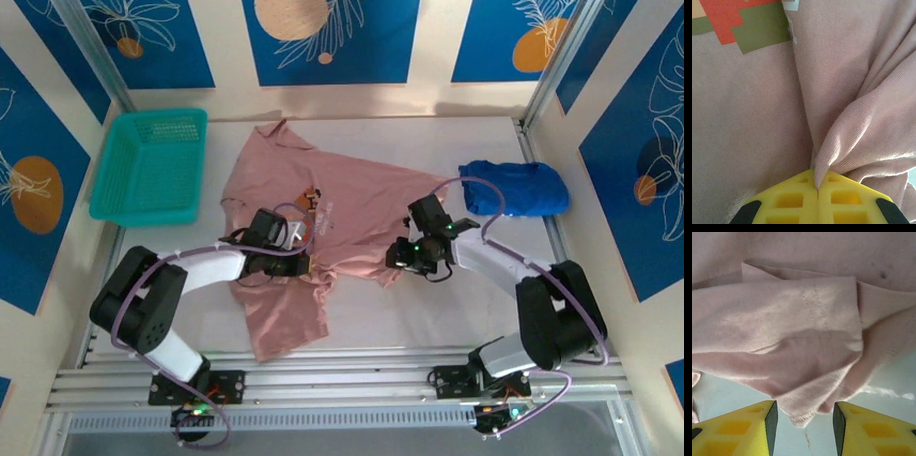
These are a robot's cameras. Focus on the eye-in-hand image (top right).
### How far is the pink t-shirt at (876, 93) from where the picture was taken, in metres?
The camera is 0.086 metres from the pink t-shirt at (876, 93).

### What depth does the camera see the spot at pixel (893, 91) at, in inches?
Maybe 3.5 inches.

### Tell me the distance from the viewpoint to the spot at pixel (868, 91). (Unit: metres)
About 0.101 metres.

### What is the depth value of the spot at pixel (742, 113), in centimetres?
Somewhere near 9.0 centimetres.

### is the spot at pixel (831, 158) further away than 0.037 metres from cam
yes

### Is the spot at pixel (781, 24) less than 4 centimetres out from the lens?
no

